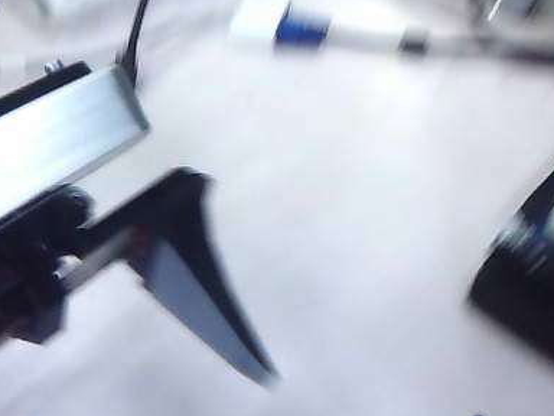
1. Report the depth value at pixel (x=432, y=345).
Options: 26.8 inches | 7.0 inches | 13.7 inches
13.7 inches
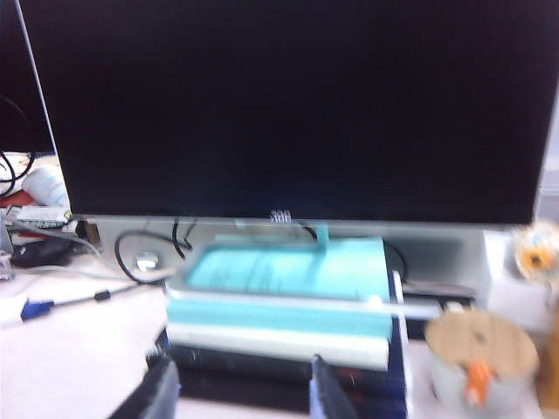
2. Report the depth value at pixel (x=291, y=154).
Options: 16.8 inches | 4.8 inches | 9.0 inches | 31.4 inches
16.8 inches
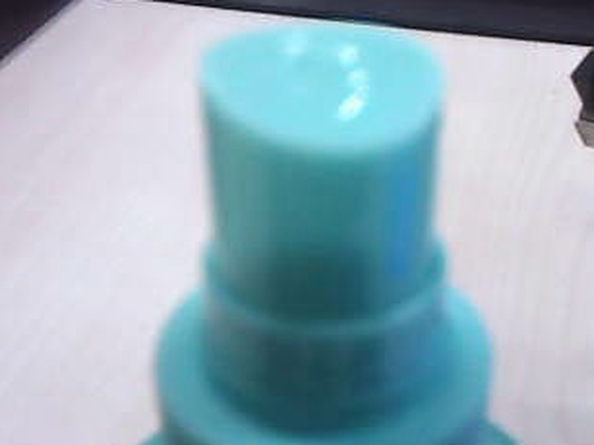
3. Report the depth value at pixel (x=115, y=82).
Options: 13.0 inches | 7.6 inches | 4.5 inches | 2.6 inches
13.0 inches
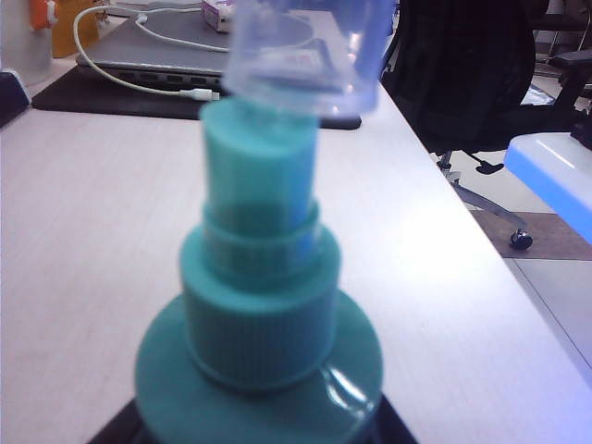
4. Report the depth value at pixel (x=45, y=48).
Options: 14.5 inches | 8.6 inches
14.5 inches
